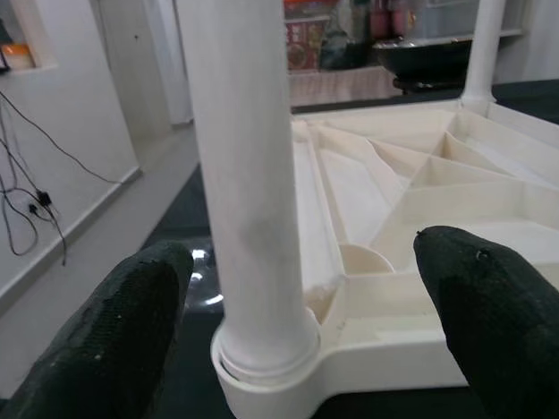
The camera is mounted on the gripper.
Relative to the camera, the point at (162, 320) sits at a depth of 0.078 m.
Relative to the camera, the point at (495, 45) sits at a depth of 0.539 m.
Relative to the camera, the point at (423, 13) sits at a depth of 0.997 m.
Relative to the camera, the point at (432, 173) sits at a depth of 0.372 m.
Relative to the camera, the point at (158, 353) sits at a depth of 0.075 m.
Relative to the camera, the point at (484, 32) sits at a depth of 0.536 m.
